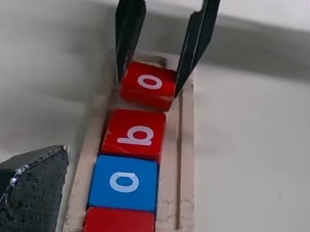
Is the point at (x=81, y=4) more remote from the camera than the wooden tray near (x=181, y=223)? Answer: Yes.
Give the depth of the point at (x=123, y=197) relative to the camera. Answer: 19.1 centimetres.
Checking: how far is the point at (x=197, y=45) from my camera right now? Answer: 23.9 centimetres.
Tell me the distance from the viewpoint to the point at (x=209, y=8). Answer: 24.1 centimetres.
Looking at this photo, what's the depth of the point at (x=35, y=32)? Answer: 28.8 centimetres.
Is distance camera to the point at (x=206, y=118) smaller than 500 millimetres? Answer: Yes.
